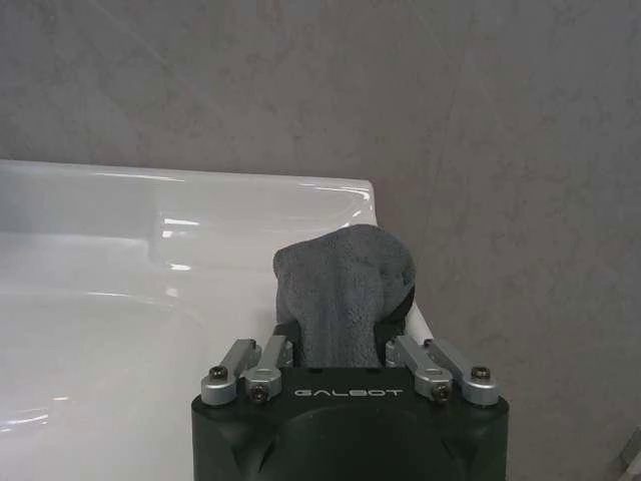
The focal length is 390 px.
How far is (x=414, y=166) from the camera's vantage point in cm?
43.2

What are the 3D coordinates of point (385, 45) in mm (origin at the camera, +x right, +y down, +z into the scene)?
(66, -191, 374)

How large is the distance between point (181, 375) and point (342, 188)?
0.233 meters

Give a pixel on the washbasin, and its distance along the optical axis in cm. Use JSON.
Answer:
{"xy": [119, 261], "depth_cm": 37.2}

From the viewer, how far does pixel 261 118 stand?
1.290 ft

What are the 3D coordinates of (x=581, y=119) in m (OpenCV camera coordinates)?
(0.291, -0.136, 0.424)

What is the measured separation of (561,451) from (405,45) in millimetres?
735

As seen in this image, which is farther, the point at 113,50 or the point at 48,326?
the point at 113,50

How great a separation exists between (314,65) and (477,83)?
0.168 meters

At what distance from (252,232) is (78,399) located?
202mm

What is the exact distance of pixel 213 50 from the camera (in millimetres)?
362

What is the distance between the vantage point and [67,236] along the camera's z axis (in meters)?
0.392

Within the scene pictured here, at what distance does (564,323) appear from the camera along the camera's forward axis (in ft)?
1.821

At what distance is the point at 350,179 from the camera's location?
0.419 metres

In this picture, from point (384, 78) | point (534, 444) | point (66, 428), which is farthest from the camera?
point (534, 444)

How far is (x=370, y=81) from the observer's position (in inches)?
15.25

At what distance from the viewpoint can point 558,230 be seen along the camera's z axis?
1.594 ft

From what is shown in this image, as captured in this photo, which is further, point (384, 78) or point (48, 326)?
point (384, 78)
